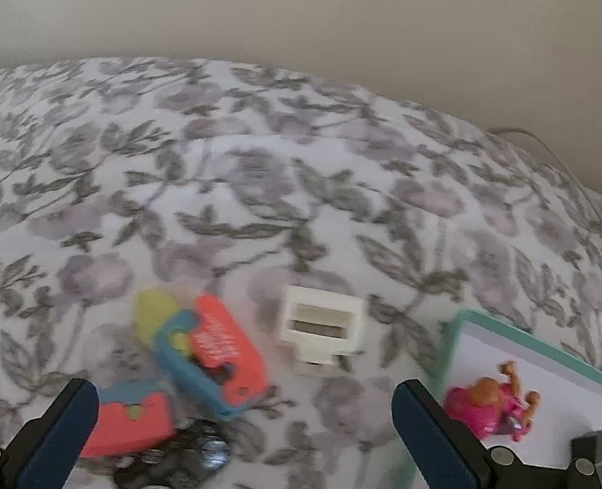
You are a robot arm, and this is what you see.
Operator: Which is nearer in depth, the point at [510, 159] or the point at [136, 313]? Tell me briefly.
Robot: The point at [136, 313].
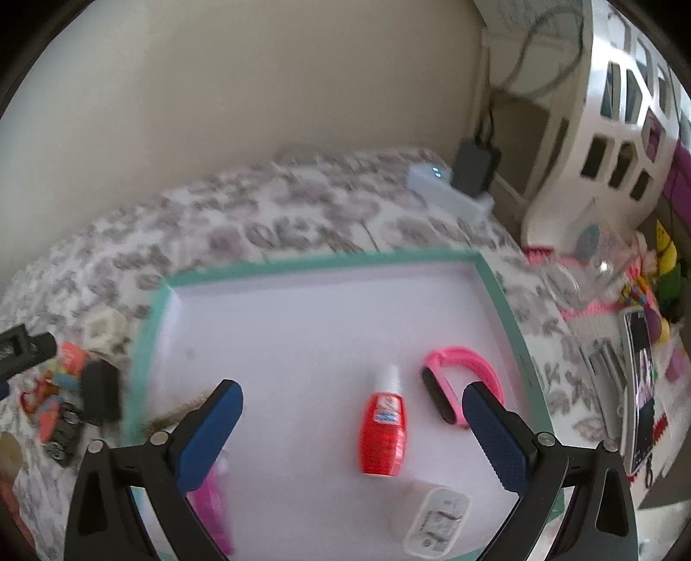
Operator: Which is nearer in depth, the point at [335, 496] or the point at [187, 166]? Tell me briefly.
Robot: The point at [335, 496].
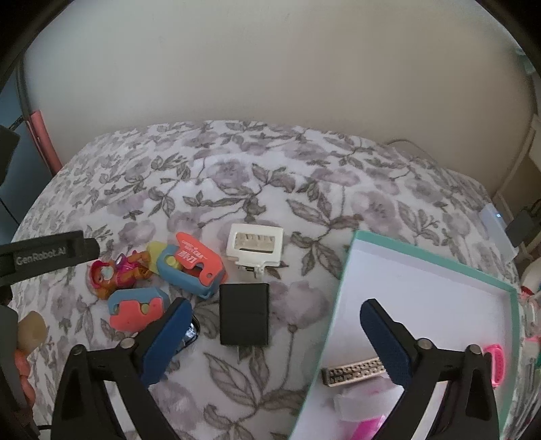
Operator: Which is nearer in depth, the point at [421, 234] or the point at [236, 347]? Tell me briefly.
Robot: The point at [236, 347].
